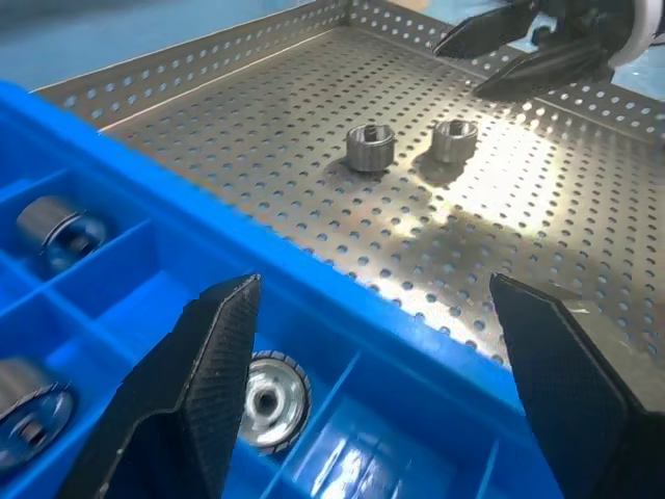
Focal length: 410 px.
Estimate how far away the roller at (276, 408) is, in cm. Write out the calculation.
Physical size ≈ 3.4 cm
Opposite edges: (270, 453), (285, 355)
Size in pixels = √((285 − 270)² + (453 − 355)²) = 99 px
Distance = focal length × physical size / size in pixels = 410 × 3.4 / 99 = 14.1 cm
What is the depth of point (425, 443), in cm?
16.1
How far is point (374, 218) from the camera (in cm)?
28.0
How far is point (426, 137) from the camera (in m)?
0.362
